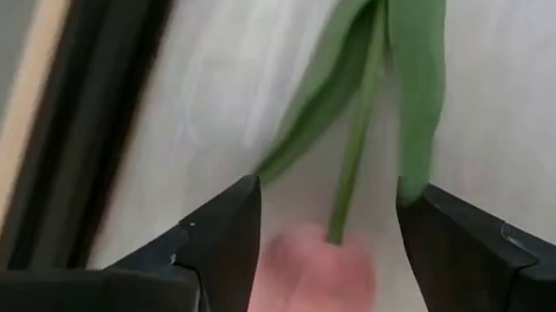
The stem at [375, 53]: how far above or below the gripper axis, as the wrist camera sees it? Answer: 1.5 inches up
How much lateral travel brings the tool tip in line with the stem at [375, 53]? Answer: 0.6 inches right
